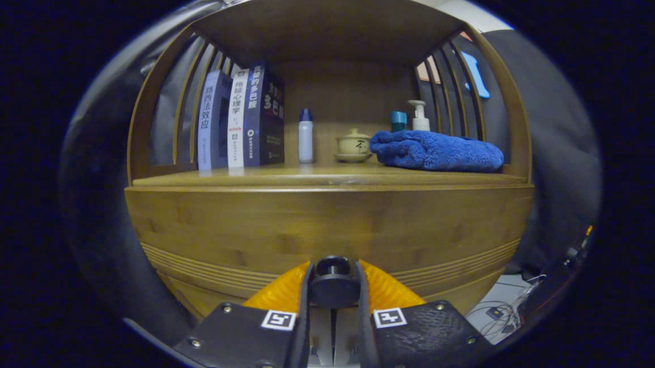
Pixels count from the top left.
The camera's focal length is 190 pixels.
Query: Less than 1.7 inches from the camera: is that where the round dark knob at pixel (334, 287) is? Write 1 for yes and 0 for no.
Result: 0
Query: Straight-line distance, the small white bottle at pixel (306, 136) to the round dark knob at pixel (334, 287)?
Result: 14.8 inches
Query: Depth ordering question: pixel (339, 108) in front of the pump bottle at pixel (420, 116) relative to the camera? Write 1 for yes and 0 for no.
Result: 0
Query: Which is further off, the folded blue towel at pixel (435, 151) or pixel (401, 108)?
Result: Pixel (401, 108)
